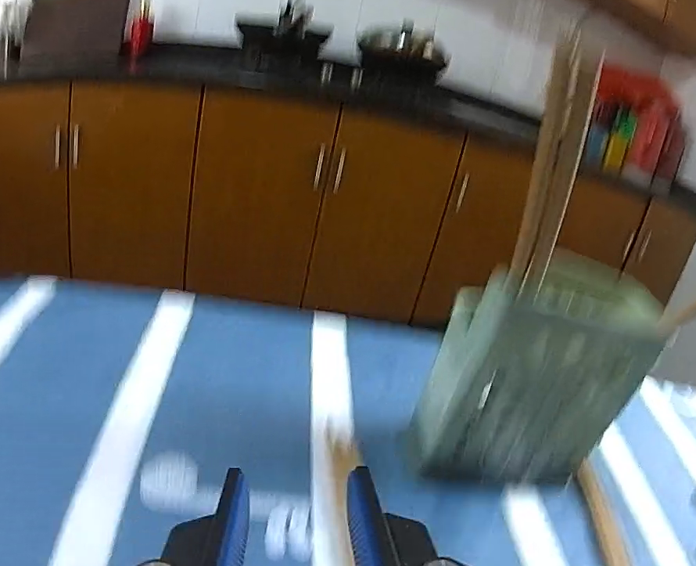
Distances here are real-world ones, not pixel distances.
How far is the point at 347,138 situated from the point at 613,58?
58.78 inches

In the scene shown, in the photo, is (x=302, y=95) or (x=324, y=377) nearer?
(x=324, y=377)

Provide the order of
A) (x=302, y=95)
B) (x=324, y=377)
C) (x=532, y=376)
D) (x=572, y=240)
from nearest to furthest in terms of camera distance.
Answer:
(x=532, y=376), (x=324, y=377), (x=302, y=95), (x=572, y=240)

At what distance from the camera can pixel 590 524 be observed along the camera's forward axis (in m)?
0.279

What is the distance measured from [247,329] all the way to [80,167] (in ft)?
3.751

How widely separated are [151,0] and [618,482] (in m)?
1.950

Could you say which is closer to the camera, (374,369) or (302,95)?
(374,369)

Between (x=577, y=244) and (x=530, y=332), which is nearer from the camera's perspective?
(x=530, y=332)

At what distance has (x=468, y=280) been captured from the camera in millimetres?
1595

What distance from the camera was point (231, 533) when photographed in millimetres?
83

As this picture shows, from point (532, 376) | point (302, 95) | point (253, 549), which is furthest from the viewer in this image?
point (302, 95)

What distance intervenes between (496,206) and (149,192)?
1054 millimetres

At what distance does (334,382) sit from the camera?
1.169 ft

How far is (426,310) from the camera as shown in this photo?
1635 millimetres

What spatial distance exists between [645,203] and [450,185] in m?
0.805

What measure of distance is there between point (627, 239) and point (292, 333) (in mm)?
1642

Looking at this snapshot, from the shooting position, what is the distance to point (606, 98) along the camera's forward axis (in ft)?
5.813

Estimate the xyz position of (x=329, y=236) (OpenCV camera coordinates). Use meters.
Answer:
(-0.054, -0.142, 1.453)

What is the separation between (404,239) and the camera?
149.4 centimetres

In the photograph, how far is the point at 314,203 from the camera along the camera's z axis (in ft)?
4.588

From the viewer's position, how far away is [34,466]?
0.707ft

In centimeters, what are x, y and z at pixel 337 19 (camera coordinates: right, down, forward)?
(-1.5, -101.8, 164.9)

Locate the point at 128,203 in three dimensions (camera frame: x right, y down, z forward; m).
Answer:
(-0.631, -0.251, 1.298)
